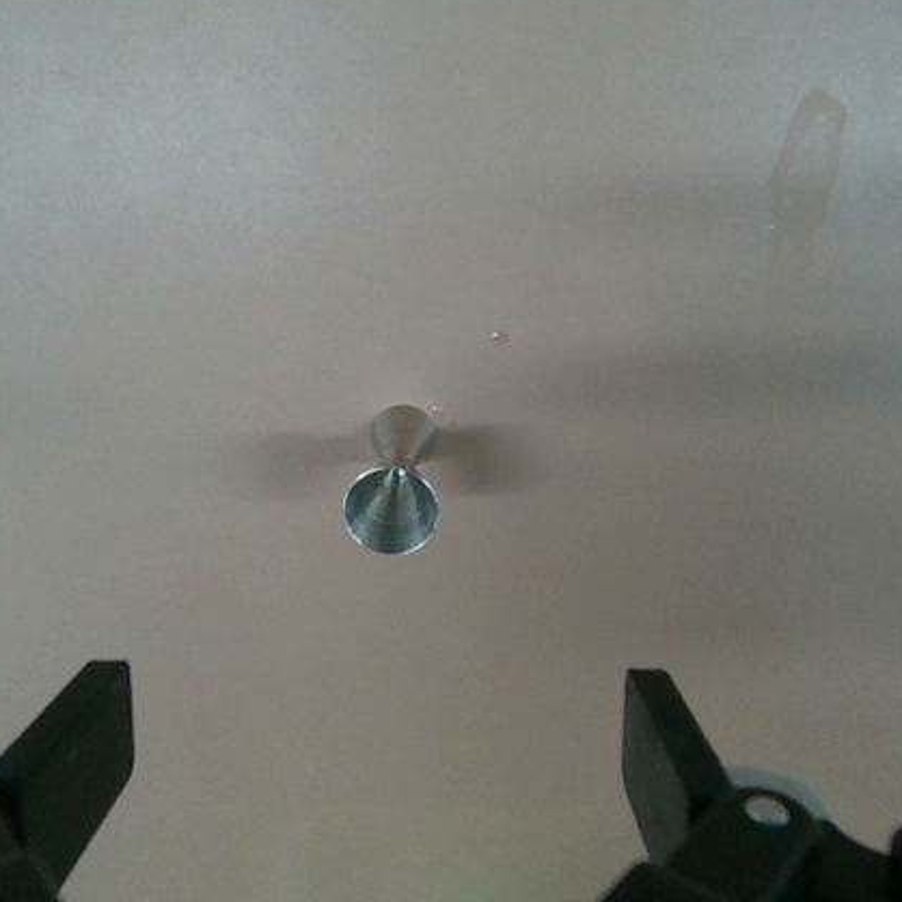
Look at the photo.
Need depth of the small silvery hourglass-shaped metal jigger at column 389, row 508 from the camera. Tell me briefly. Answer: Looks like 43.6 cm.
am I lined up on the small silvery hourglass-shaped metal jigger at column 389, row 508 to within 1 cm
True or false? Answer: False
